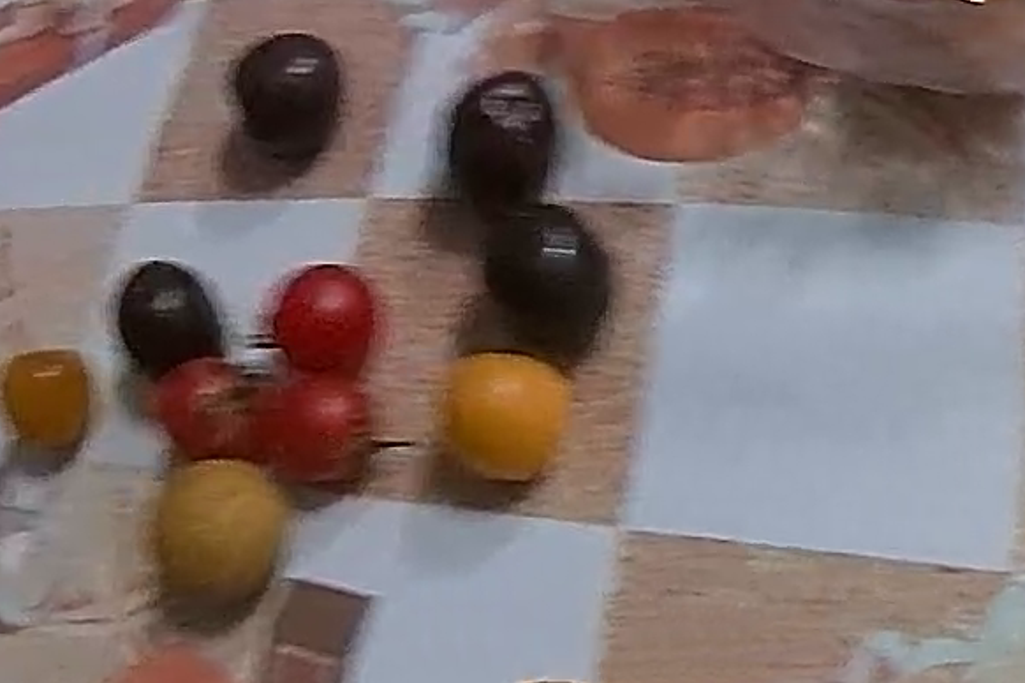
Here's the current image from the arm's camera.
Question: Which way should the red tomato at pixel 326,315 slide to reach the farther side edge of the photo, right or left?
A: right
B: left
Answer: A

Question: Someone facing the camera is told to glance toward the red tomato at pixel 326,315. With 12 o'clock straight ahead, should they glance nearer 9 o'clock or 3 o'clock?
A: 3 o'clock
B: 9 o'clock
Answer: A

